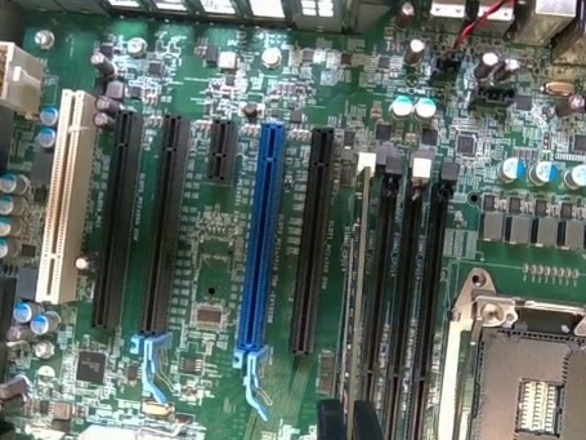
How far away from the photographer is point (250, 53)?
0.22m

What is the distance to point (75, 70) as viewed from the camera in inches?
8.74

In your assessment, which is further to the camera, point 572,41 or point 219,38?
point 219,38

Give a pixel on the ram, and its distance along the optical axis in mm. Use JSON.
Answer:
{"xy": [354, 283], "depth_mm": 204}

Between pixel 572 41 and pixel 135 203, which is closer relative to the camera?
pixel 572 41

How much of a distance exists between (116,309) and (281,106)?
108 millimetres

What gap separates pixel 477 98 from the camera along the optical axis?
7.80 inches

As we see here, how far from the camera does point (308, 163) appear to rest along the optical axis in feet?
0.69

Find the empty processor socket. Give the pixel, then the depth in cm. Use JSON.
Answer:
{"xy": [538, 392], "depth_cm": 19.7}

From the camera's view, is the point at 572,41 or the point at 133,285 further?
the point at 133,285

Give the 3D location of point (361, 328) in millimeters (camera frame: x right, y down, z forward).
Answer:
(28, 44, 203)

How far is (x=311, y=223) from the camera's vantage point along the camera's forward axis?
20.2 centimetres

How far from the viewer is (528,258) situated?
0.20m

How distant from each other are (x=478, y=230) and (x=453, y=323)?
0.04m

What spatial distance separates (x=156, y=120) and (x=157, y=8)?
0.152 feet

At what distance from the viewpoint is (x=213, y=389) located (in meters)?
0.21

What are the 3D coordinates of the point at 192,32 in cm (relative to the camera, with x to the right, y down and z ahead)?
(-4.3, -8.0, 21.9)

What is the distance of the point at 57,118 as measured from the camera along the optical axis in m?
0.21

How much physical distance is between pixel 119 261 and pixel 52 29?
0.11 m
